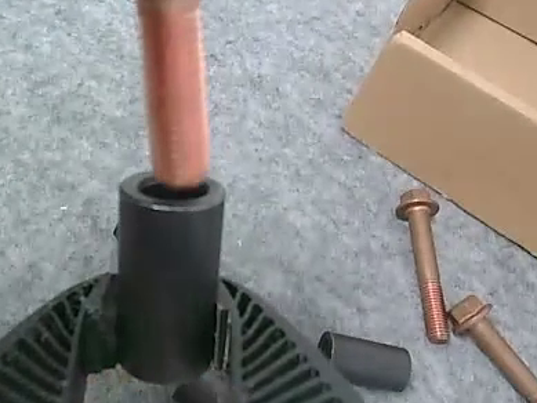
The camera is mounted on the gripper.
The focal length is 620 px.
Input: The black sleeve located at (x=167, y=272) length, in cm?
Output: 3.9 cm.
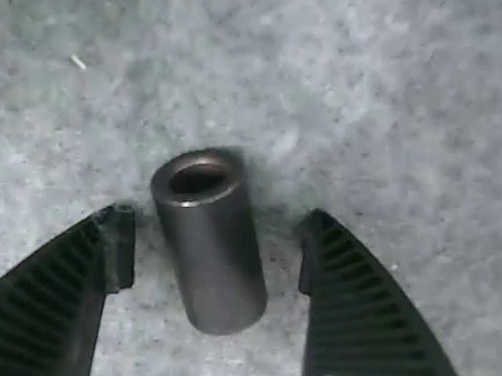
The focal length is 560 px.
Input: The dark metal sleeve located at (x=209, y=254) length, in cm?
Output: 3.8 cm.
